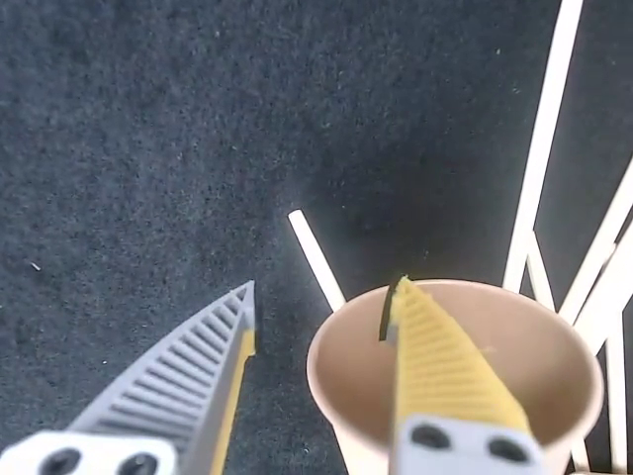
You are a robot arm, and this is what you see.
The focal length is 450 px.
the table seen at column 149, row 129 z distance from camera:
14.7 cm.
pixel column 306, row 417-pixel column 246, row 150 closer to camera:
Pixel column 246, row 150.
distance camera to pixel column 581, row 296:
16.3 cm.
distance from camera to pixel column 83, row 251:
16.0 cm.
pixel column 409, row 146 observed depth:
14.7 cm.
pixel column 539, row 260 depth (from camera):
15.9 cm.
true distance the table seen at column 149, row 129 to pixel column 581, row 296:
16.1 cm.
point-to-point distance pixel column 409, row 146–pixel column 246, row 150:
5.4 cm.
